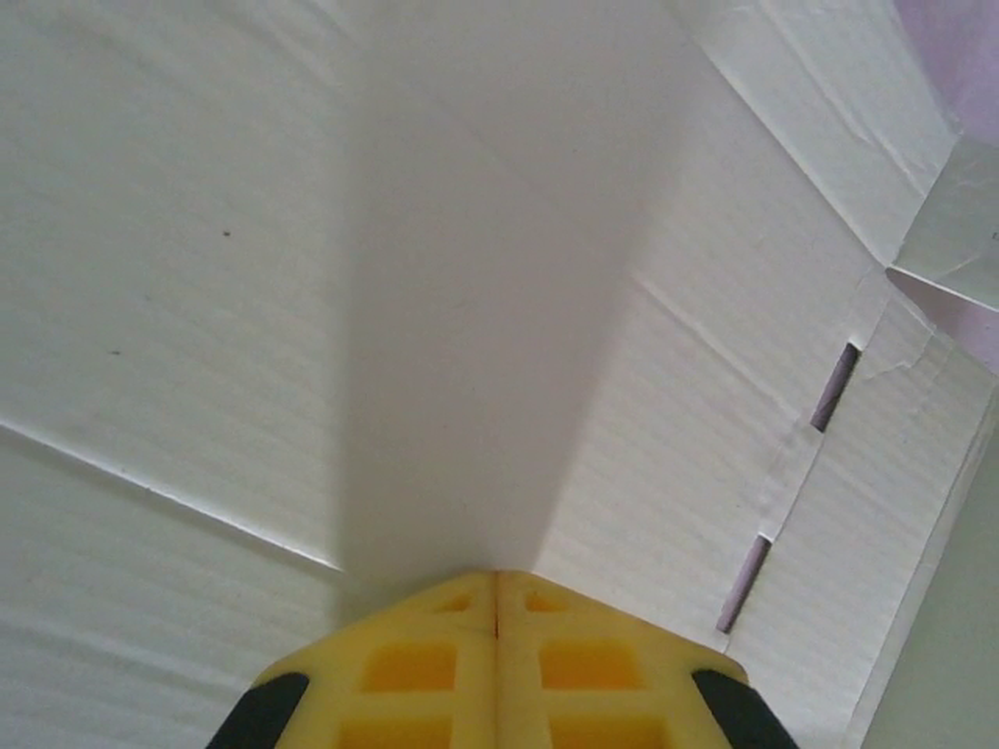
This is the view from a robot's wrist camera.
Aligning the fingers with the box seen at (394, 297), as seen in the wrist camera, takes a vertical move of 1.8 inches up.
From the hand's current position, the box seen at (394, 297) is to the left.
Counting only the direction the gripper points, the box seen at (394, 297) is ahead of the jaw tips by 0.4 inches.
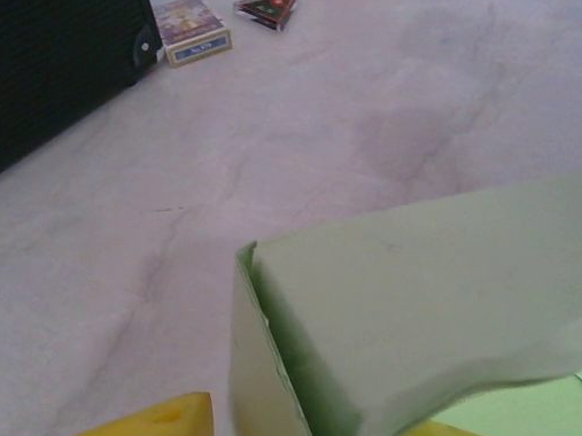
Aligning the fingers with the black case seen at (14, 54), as seen in the wrist camera, takes a vertical move of 2.3 inches up.
From the hand's current position, the paper box seen at (552, 241) is to the right.
Counting only the direction the gripper points, the black case is ahead of the jaw tips by 9.9 inches.
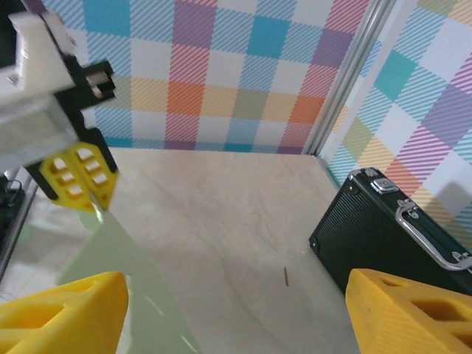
From the hand's current position, the black case seen at (358, 234) is to the right.
Counting only the direction the gripper points, the black case seen at (358, 234) is ahead of the jaw tips by 12.5 inches.
